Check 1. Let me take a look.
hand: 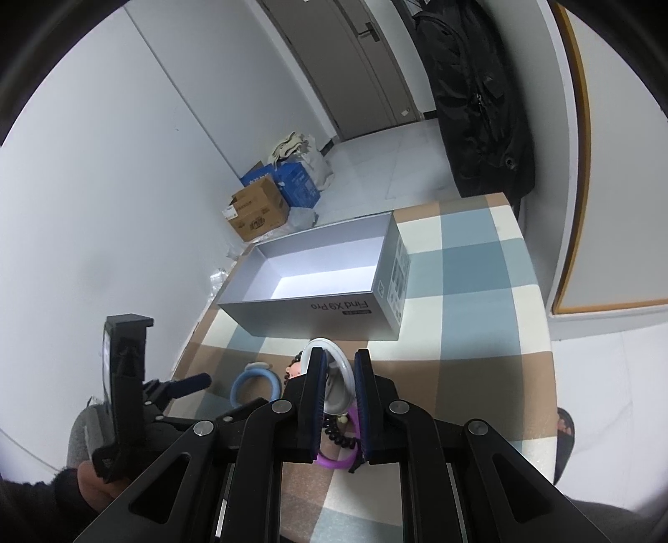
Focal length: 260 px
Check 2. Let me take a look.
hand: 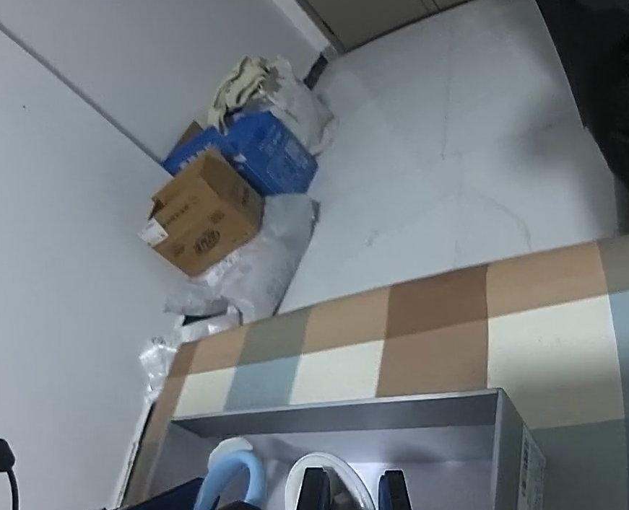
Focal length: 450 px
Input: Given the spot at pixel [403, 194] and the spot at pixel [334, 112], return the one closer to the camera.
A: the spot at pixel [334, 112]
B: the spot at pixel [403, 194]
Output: B
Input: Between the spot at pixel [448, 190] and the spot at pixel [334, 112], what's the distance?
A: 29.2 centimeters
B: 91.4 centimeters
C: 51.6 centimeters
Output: B
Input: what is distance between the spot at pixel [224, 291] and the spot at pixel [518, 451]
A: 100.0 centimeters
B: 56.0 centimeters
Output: A
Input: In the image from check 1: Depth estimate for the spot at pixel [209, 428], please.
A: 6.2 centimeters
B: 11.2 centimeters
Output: A
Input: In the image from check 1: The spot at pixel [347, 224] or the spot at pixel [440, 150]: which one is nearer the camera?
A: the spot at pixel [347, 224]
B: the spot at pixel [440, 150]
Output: A
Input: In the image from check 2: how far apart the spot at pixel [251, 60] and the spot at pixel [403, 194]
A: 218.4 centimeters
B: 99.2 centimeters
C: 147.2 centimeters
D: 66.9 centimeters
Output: D
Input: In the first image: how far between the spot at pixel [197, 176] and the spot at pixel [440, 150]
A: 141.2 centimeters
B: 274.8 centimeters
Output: A
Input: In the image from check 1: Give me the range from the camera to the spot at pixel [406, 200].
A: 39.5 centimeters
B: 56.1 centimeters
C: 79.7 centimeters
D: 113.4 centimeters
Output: D
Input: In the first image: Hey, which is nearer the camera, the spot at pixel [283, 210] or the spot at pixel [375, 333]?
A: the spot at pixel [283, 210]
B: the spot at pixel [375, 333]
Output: B
